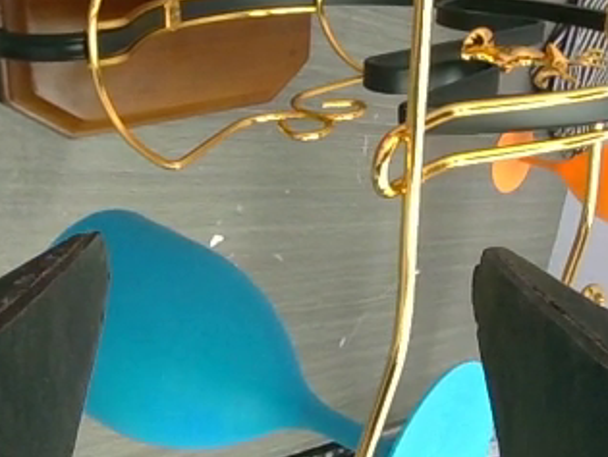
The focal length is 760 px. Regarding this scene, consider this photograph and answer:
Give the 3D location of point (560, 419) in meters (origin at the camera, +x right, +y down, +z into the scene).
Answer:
(0.034, 0.025, 0.103)

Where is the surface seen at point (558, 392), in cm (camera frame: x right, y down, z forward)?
(3.4, 2.2, 10.3)

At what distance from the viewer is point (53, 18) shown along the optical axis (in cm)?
37.4

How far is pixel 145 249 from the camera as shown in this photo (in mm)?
295

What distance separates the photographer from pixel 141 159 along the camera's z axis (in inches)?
17.93

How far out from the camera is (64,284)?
0.122 m

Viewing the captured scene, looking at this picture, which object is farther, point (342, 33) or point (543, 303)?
point (342, 33)

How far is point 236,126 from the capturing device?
0.353 m

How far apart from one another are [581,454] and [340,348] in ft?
1.842

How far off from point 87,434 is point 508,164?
0.476 meters

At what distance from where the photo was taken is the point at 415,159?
7.36 inches

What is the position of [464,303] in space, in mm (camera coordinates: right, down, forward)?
(162, 75, 776)

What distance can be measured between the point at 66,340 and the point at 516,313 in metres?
0.073

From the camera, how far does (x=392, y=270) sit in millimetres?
673

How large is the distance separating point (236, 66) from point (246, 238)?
129mm

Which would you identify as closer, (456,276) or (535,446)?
(535,446)

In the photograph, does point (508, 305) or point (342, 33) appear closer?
point (508, 305)

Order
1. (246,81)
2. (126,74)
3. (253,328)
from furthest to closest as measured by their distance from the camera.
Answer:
1. (246,81)
2. (126,74)
3. (253,328)

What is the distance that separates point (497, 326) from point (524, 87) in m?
0.188

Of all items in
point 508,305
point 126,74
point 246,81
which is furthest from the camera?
point 246,81

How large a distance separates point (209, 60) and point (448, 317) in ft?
1.372

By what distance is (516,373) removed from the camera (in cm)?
12.2

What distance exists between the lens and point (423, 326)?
73.6 centimetres
